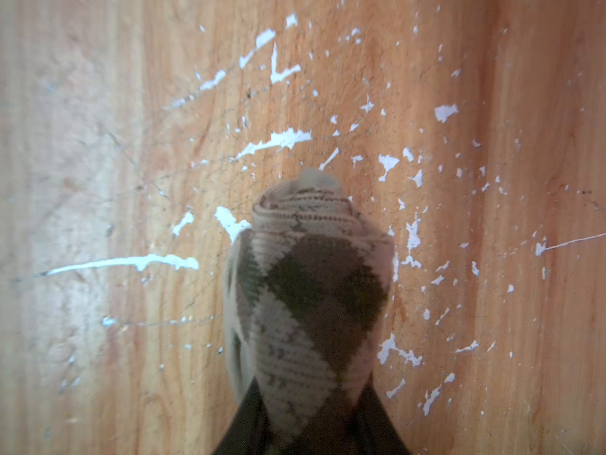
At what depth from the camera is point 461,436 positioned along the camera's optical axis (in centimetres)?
18.5

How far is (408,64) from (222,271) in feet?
0.483

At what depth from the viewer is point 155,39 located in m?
0.101

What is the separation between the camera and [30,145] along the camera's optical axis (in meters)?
0.091

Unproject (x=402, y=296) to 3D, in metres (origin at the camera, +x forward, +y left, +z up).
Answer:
(0.155, -0.061, -0.039)

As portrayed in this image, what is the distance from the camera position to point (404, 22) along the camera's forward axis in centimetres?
14.1

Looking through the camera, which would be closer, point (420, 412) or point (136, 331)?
point (136, 331)

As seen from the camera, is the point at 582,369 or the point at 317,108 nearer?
the point at 317,108

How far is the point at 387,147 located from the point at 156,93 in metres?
0.115

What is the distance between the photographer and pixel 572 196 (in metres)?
0.214

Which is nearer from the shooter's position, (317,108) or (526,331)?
(317,108)

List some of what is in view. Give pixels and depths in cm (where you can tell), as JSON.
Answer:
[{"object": "beige sock", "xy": [309, 283]}, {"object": "table", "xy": [544, 276], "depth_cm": 20.8}]

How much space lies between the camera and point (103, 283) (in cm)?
10.2

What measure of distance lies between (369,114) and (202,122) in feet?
0.281

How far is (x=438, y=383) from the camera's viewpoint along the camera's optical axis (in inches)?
6.80

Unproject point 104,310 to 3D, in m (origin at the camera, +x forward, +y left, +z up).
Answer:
(0.103, 0.078, -0.030)

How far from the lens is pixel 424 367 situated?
0.167 m

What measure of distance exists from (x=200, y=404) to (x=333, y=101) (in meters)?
0.150
